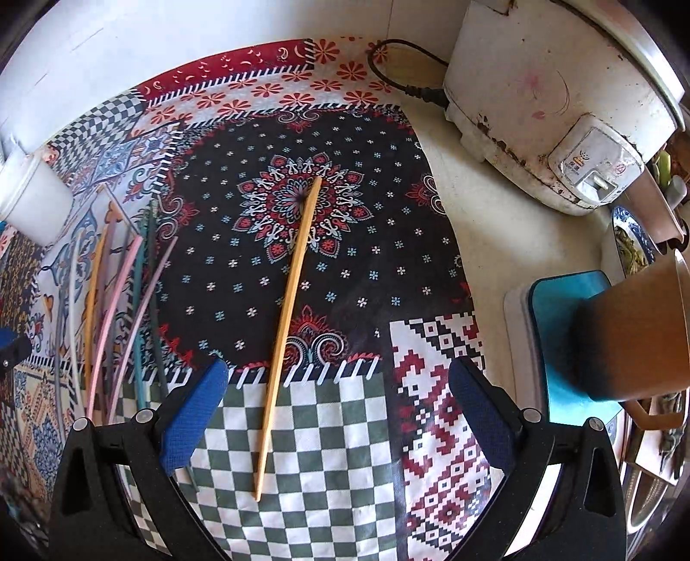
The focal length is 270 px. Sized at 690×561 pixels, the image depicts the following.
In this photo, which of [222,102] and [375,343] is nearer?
[375,343]

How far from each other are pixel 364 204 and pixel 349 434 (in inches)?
6.35

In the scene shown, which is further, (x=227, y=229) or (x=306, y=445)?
(x=227, y=229)

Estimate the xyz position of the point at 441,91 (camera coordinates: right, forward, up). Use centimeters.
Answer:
(11.6, 22.0, 21.3)

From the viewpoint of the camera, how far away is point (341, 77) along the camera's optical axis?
27.2 cm

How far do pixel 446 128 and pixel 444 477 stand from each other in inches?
12.82

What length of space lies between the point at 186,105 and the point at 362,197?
0.905 feet

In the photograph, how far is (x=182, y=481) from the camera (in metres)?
0.122

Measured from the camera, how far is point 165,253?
168mm

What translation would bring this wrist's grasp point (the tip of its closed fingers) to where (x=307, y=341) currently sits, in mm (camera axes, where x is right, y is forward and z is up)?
(-19, 32, 2)

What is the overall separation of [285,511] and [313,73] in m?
0.449

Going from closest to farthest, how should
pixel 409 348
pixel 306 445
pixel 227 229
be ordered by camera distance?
pixel 306 445 < pixel 409 348 < pixel 227 229

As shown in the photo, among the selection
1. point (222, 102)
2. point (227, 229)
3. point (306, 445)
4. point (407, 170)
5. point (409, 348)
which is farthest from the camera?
point (222, 102)

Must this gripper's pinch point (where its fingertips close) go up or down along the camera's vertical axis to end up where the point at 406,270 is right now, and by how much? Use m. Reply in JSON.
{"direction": "up", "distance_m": 0.047}

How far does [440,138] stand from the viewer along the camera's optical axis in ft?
0.766

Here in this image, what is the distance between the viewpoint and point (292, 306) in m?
0.166

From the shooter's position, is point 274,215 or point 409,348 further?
point 274,215

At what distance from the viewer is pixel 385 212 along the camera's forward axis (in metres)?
0.196

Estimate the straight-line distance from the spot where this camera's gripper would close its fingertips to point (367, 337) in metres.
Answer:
0.039

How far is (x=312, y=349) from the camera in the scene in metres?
0.160

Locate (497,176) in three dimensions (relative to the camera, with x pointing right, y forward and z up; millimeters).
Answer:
(166, 221, 112)

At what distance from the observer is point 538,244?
0.197 metres

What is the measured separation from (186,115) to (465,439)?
42.1 centimetres

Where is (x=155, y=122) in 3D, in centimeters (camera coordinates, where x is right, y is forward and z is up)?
(-23.9, 23.9, 21.3)

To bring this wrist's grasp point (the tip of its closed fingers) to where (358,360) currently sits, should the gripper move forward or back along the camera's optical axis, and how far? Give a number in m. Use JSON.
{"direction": "forward", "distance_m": 0.030}

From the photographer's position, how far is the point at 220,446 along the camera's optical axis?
0.135m
